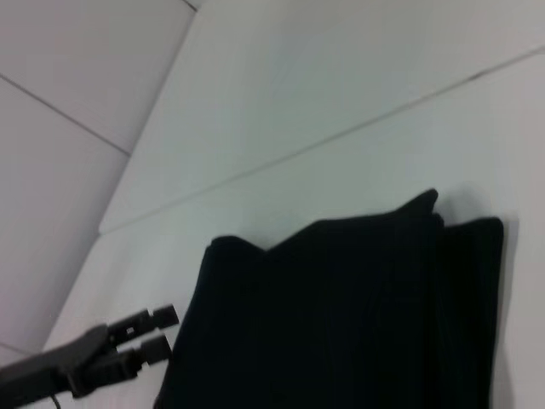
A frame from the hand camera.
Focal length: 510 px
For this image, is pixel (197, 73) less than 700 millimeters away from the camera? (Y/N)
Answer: N
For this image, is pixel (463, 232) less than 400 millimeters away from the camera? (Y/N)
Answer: Y
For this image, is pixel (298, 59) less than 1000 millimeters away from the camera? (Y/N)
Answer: Y
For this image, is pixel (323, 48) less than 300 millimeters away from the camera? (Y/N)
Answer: N
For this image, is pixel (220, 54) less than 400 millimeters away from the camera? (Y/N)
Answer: N
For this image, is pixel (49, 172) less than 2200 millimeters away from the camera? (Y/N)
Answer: Y
